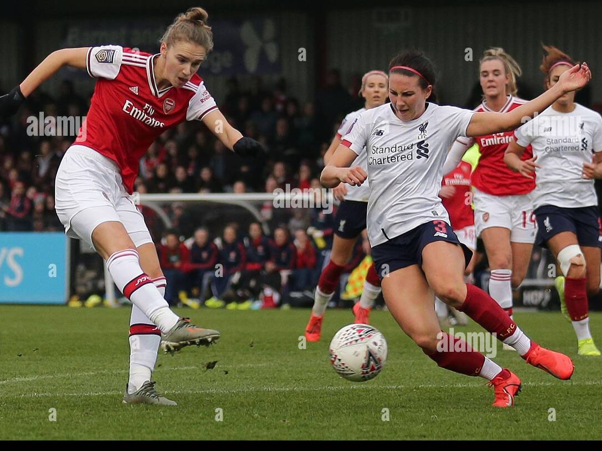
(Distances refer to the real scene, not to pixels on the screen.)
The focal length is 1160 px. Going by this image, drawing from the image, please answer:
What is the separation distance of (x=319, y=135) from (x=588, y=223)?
508 inches

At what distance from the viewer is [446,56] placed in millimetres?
24712

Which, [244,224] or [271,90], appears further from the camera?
[271,90]

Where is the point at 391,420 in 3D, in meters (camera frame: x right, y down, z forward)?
(0.46, 0.99, 5.87)

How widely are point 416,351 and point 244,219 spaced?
26.8ft

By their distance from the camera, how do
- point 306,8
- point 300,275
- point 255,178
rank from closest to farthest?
point 300,275, point 255,178, point 306,8

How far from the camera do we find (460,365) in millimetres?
6374

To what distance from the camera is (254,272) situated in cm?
1727

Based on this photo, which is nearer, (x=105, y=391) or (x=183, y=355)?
(x=105, y=391)

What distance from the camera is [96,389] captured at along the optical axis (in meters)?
7.25

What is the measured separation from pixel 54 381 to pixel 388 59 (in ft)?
60.0

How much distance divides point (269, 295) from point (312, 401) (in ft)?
34.7

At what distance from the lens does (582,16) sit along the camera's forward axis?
23.6 metres

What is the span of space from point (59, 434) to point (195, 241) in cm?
1224

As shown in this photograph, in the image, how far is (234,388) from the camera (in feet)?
24.1

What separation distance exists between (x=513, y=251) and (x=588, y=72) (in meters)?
4.20

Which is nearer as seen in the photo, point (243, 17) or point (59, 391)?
point (59, 391)

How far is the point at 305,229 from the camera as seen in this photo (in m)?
17.4

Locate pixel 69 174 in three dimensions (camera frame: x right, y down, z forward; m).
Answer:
(-1.27, -0.28, 6.34)

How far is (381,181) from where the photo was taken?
6714 mm

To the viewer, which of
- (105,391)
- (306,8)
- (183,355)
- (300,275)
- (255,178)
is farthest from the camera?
(306,8)

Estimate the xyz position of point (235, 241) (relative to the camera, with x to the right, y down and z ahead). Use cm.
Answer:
(-99, 24, 1749)
